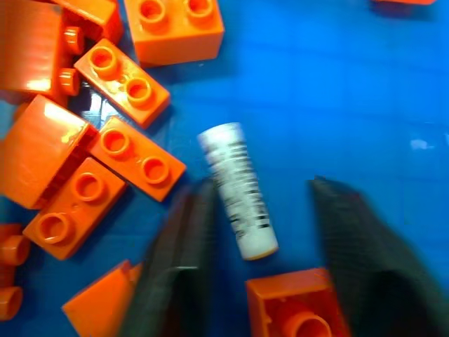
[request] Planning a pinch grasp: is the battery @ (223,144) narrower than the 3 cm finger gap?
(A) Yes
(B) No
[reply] A
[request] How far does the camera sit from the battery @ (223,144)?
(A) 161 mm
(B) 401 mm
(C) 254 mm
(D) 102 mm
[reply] D
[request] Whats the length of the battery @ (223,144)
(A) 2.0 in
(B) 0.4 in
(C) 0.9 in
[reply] A
